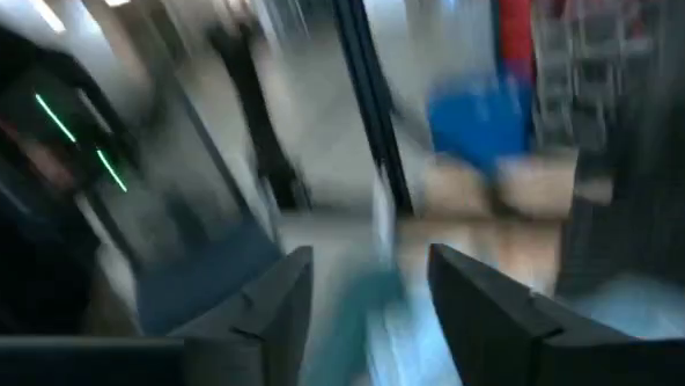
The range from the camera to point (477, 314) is 7.8 centimeters.
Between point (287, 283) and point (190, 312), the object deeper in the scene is point (190, 312).
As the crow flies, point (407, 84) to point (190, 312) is 263.2 centimeters.
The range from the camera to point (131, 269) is 137.7 centimeters.
